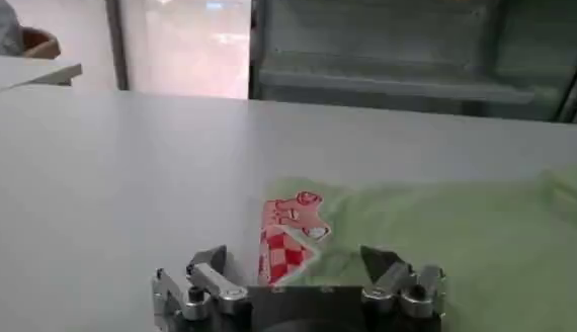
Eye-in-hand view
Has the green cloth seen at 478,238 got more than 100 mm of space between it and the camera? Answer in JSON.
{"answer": true}
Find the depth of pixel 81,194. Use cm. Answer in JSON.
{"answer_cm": 26.7}
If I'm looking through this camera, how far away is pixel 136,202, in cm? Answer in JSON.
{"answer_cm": 26.2}
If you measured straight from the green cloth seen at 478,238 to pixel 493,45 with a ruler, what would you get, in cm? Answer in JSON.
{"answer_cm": 141.3}
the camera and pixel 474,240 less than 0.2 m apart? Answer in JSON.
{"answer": false}
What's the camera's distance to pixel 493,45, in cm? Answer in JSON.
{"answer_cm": 136.6}
